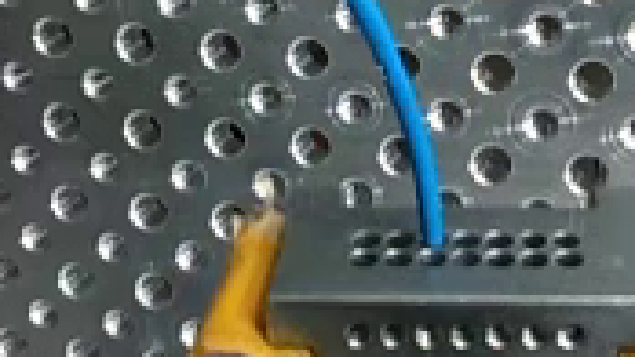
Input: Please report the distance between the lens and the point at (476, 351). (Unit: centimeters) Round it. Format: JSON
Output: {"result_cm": 11}
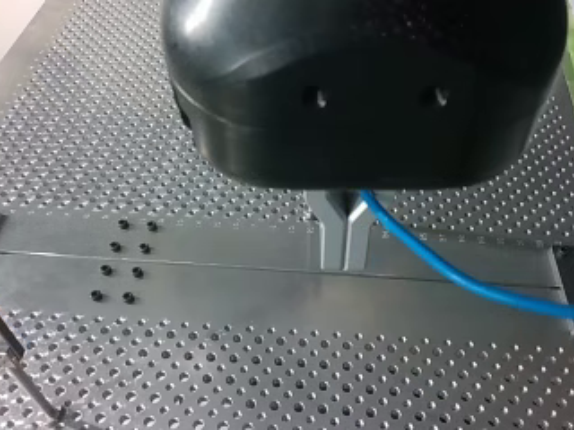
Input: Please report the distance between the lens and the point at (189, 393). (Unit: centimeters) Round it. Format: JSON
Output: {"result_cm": 46}
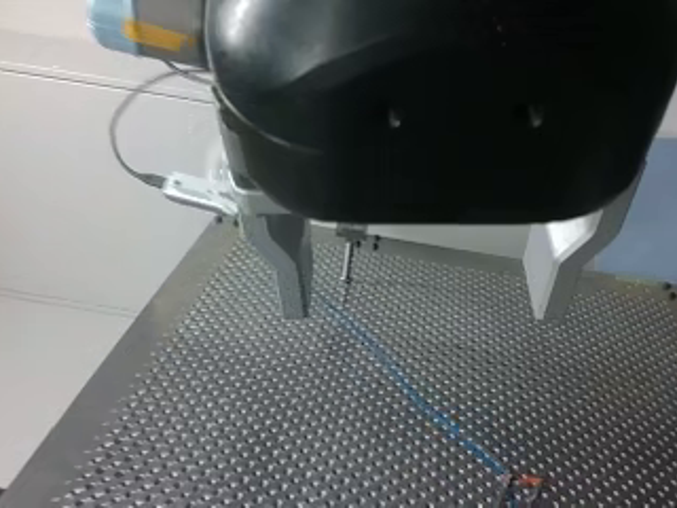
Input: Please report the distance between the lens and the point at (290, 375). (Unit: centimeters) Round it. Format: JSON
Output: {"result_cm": 79}
